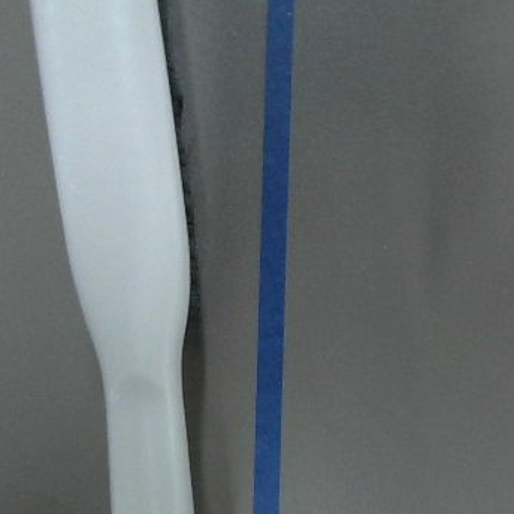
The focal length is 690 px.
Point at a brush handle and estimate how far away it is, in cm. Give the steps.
Location: (102, 63)
Edges: (83, 307), (187, 293)
Span in the image = √((187 - 83)² + (307 - 293)²) = 105 px
True span ≈ 3.3 cm
Distance = focal length × true span / span in the image = 690 × 3.3 / 105 = 21.7 cm
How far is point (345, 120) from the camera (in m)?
0.265
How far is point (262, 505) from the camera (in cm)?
26.8
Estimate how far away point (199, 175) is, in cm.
26.6
